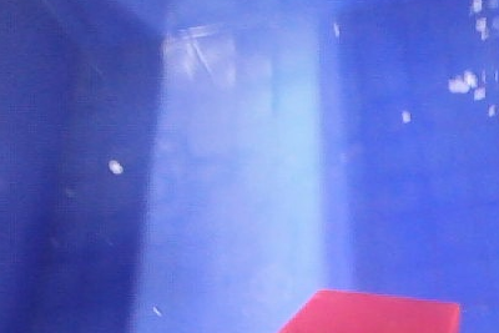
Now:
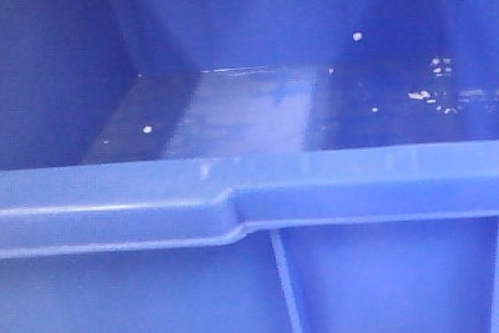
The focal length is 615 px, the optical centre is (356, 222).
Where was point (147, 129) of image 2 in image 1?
[115, 166]
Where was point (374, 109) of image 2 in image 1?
[406, 116]
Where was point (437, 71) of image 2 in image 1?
[481, 28]
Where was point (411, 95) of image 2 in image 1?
[451, 85]
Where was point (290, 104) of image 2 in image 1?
[292, 106]
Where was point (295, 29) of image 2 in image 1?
out of view
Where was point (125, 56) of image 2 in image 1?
[59, 40]
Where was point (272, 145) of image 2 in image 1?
[282, 195]
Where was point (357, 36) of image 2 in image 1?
out of view
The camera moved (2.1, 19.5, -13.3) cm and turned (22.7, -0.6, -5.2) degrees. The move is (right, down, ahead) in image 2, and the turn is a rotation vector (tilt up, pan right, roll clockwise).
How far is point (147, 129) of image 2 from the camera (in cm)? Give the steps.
Same point in image 1: (115, 166)
Lens distortion: small
With the camera's turn undone = (115, 166) rotated by (-22.7, 0.6, 5.2) degrees = (109, 392)
Parallax in y = 392 - 129 = 263 px
Pixels from centre = 392 - 222 = 170 px
Depth = (focal length × move down - pixels from centre × move ahead) / parallax = (615 × 19.5 - 170 × (-13.3)) / 263 = (11992.5 - (-2261)) / 263 = 14253.5 / 263 = 54.2 cm
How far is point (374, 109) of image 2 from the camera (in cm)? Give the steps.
Same point in image 1: (406, 116)
Lens distortion: small
With the camera's turn undone = (406, 116) rotated by (-22.7, 0.6, 5.2) degrees = (411, 368)
Parallax in y = 368 - 109 = 259 px
Pixels from centre = 368 - 222 = 146 px
Depth = (focal length × move down - pixels from centre × move ahead) / parallax = (615 × 19.5 - 146 × (-13.3)) / 259 = (11992.5 - (-1941.8)) / 259 = 13934.3 / 259 = 53.8 cm
